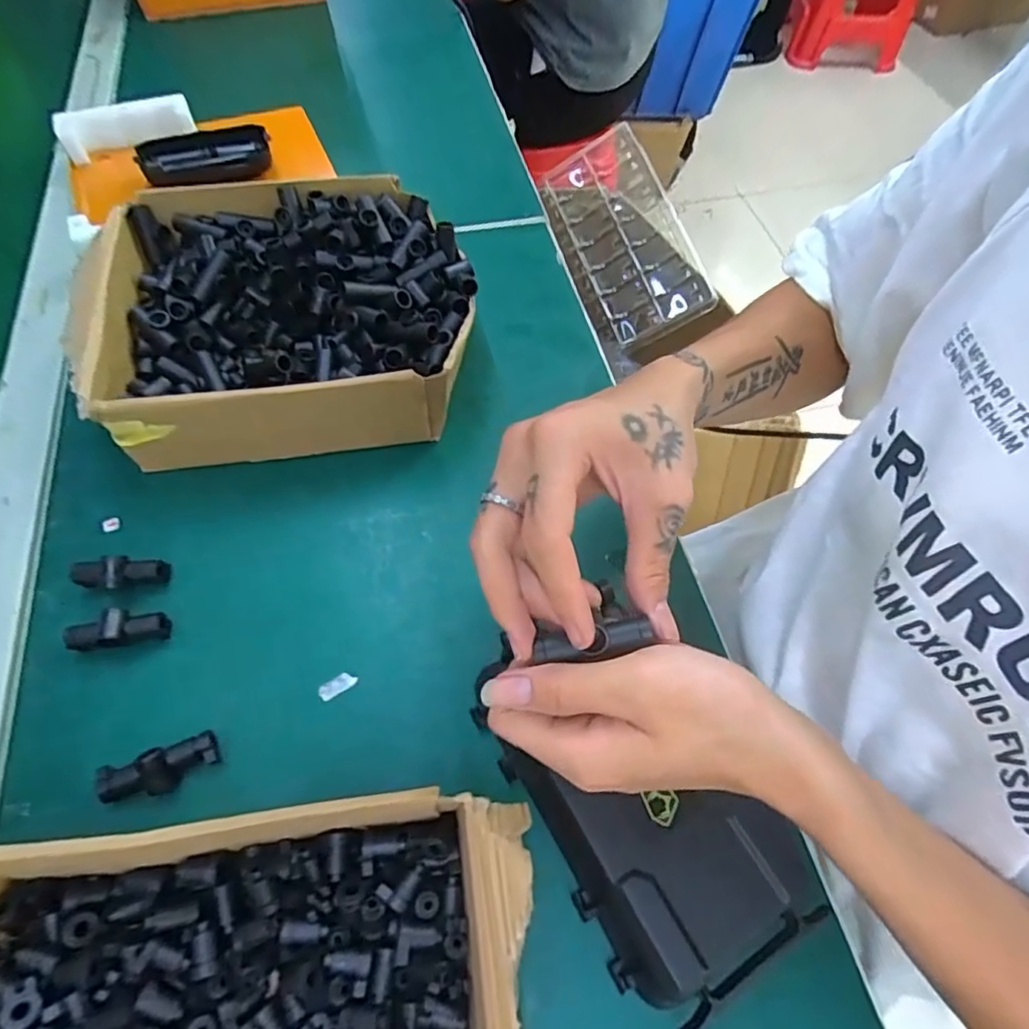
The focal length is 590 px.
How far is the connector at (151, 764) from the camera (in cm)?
29.9
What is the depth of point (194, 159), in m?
0.529
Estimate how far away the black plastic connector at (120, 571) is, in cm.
35.0
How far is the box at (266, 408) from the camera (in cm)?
42.6
